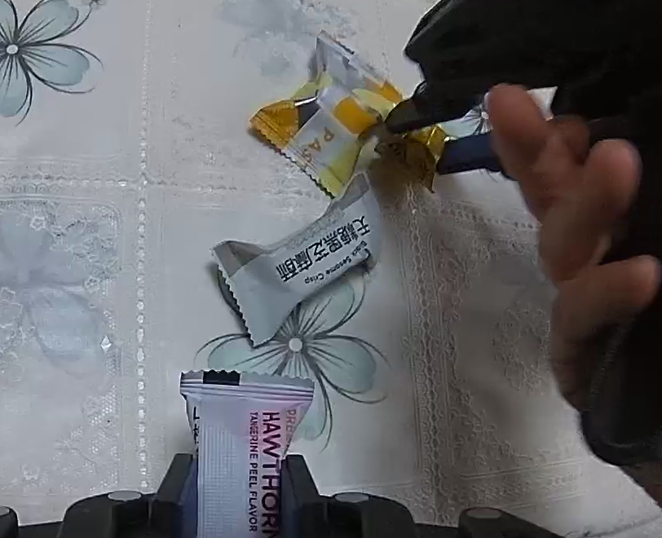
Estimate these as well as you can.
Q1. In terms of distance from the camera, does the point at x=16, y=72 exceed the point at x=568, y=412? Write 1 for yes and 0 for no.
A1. 0

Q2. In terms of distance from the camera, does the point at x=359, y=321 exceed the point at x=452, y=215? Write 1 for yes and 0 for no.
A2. 0

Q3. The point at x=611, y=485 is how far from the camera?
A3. 294 millimetres

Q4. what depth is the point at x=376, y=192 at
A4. 283 millimetres

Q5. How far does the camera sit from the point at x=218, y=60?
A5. 273 millimetres

